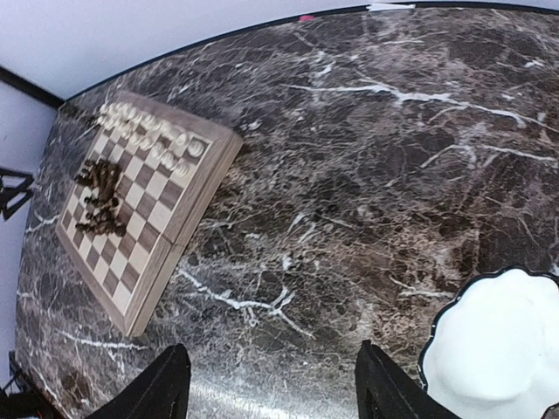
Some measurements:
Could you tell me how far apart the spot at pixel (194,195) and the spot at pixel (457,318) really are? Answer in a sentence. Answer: The spot at pixel (194,195) and the spot at pixel (457,318) are 28.2 cm apart.
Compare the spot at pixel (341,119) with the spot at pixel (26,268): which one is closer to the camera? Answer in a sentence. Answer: Of the spot at pixel (341,119) and the spot at pixel (26,268), the camera is closer to the spot at pixel (341,119).
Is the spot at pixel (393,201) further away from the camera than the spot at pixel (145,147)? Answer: Nope.
